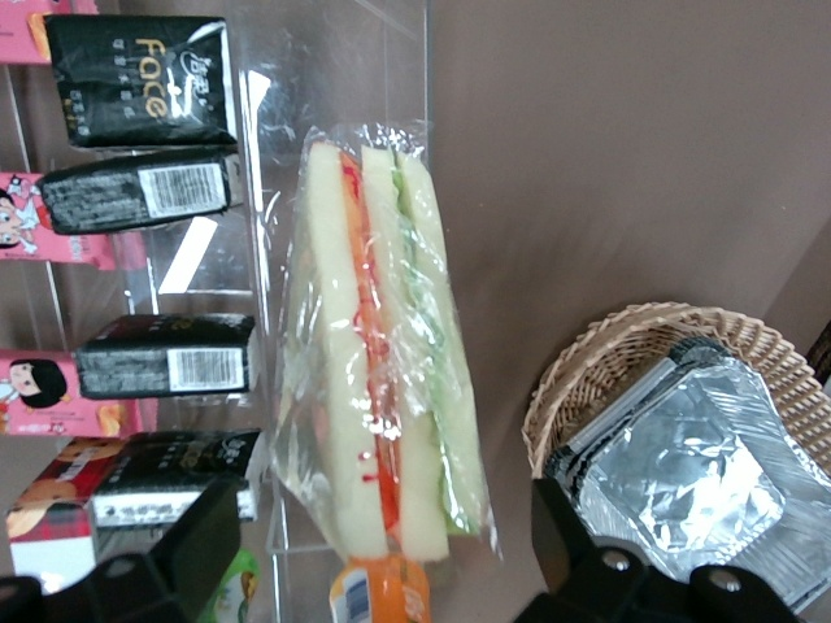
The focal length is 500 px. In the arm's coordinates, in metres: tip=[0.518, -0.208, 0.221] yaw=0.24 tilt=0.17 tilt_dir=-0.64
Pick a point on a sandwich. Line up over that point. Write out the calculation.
Sandwich: pixel (377, 373)
Spot straight below the gripper: (389, 483)
Error right in the picture: about -0.002 m
Error up in the picture: about 0.037 m
Picture right, in the arm's axes = (cos(yaw), sin(yaw)) = (cos(0.24), sin(0.24)) = (0.971, 0.238)
Picture up, in the arm's axes = (-sin(yaw), cos(yaw)) = (-0.238, 0.971)
Move = error right * picture right + error up * picture up = -0.002 * (0.971, 0.238) + 0.037 * (-0.238, 0.971) = (-0.011, 0.035) m
Goal = tip + move = (0.518, -0.208) + (-0.011, 0.035) = (0.507, -0.173) m
Length of the move = sqrt((-0.011)^2 + 0.035^2) = 0.037 m
Lined up to begin with (within 0.02 m)? 0.037 >= 0.02, so no
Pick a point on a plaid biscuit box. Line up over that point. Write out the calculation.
Plaid biscuit box: pixel (47, 522)
Spot straight below the gripper: (389, 483)
Error right in the picture: about -0.183 m
Error up in the picture: about -0.083 m
Picture right, in the arm's axes = (cos(yaw), sin(yaw)) = (cos(0.24), sin(0.24)) = (0.971, 0.238)
Picture up, in the arm's axes = (-sin(yaw), cos(yaw)) = (-0.238, 0.971)
Move = error right * picture right + error up * picture up = -0.183 * (0.971, 0.238) + (-0.083) * (-0.238, 0.971) = (-0.158, -0.124) m
Goal = tip + move = (0.518, -0.208) + (-0.158, -0.124) = (0.360, -0.332) m
Length of the move = sqrt((-0.158)^2 + (-0.124)^2) = 0.201 m
Lined up to begin with (within 0.02 m)? 0.201 >= 0.02, so no
